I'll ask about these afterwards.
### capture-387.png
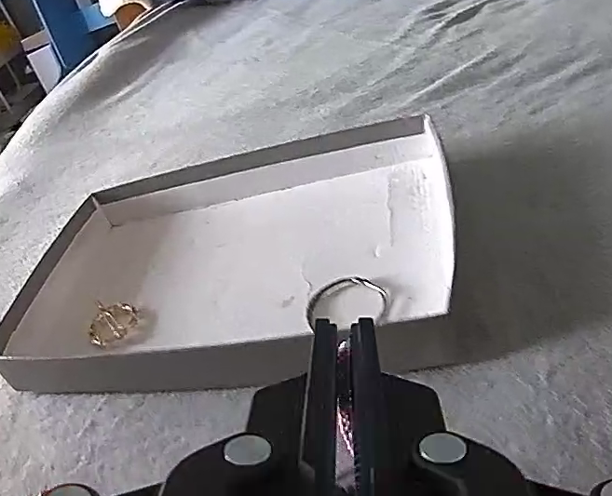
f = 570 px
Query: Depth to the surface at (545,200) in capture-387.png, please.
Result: 33 cm.
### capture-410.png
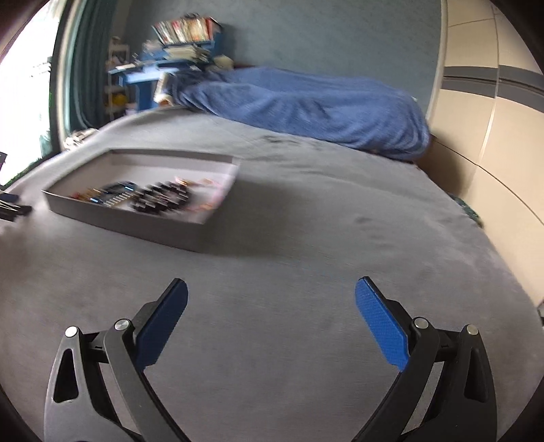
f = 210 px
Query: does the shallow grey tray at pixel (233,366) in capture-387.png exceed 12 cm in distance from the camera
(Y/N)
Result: Y.
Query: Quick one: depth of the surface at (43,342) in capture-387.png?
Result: 38 cm.
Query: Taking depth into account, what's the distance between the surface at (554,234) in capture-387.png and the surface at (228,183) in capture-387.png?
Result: 25 cm.
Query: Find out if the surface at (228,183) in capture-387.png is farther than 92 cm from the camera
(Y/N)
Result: N.
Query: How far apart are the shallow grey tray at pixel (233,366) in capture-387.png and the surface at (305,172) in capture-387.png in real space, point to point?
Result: 19 cm.
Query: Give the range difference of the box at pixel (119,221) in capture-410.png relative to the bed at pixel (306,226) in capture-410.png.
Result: -8 cm.
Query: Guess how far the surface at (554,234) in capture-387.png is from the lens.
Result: 31 cm.
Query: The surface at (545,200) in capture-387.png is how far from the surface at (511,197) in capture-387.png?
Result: 2 cm.
